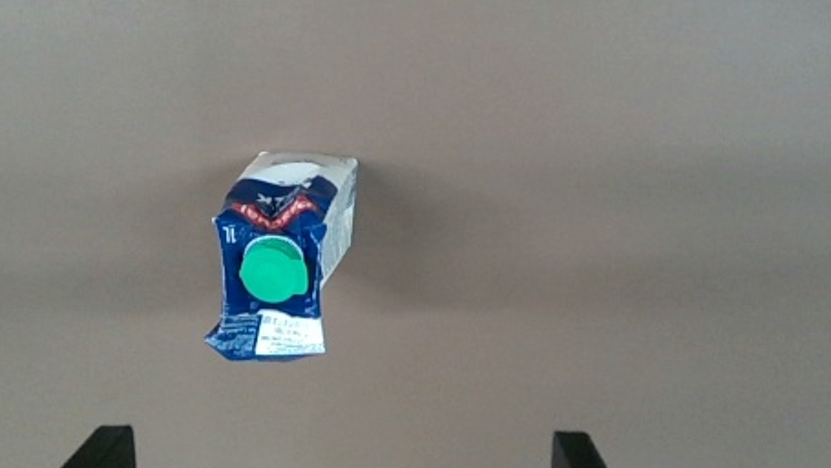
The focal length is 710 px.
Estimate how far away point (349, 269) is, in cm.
56.0
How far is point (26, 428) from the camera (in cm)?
59.3
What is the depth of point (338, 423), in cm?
59.3
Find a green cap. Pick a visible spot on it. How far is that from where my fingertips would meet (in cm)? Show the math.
Where the fingertips would meet: at (350, 448), depth: about 16.4 cm
Green cap: at (273, 271), depth: about 35.7 cm
Forward = object depth - fingertip depth = 35.7 - 16.4 = 19.3 cm
Right of the fingertips: about -5.2 cm
Down from the fingertips: about -1.9 cm
Total distance = sqrt(forward^2 + right^2 + down^2) = sqrt(19.3^2 + (-5.2)^2 + (-1.9)^2) = 20.1 cm
